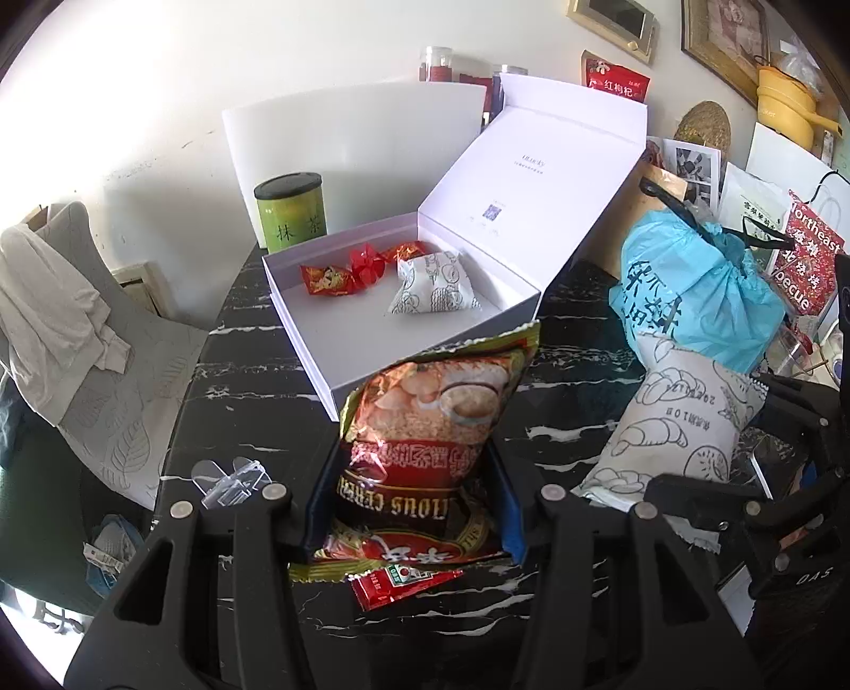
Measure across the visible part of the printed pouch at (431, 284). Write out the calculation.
Physical size ≈ 6.5 cm
Opposite edges: (429, 253), (433, 312)
Apparent size = sqrt((433 - 429)^2 + (312 - 253)^2) = 59 px
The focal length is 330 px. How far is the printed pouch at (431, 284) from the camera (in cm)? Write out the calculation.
Distance from the camera = focal length * physical size / apparent size = 330 * 6.5 / 59 = 36.4 cm
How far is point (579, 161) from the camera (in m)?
0.296
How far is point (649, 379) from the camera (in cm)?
11.6
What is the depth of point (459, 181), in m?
0.391
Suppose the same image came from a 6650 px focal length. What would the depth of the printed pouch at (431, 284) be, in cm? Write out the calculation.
Distance from the camera = focal length * physical size / apparent size = 6650 * 6.5 / 59 = 732.6 cm
